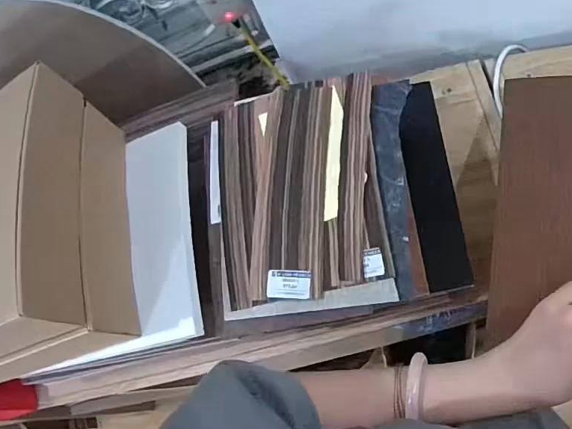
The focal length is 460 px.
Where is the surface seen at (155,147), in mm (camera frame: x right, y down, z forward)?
(-132, -65, 436)

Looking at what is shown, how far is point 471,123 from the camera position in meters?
0.517

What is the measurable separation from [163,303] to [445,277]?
0.258 meters

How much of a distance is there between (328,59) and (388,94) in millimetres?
176

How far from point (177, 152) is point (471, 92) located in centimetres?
35.4

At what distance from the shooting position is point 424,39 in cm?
52.8

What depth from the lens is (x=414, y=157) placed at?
1.456 ft

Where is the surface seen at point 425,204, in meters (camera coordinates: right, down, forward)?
(0.133, -0.010, 0.427)

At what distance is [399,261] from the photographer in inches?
14.25

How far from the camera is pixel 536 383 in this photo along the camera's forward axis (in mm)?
262

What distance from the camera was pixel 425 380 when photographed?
0.983 feet

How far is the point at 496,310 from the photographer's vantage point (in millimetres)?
356

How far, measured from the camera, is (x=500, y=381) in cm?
27.7

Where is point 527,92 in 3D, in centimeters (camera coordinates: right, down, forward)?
(26.5, -14.6, 46.0)

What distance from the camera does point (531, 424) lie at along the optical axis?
0.307 meters
